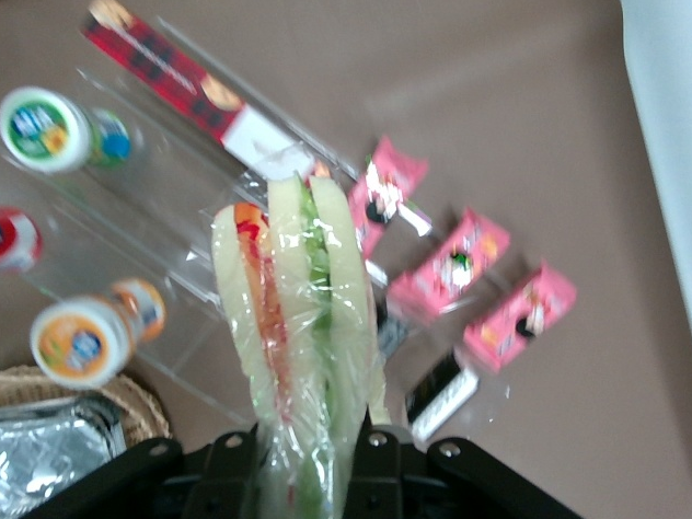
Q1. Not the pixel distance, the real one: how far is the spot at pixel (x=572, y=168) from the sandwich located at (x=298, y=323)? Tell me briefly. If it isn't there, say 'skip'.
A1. approx 46.0 cm

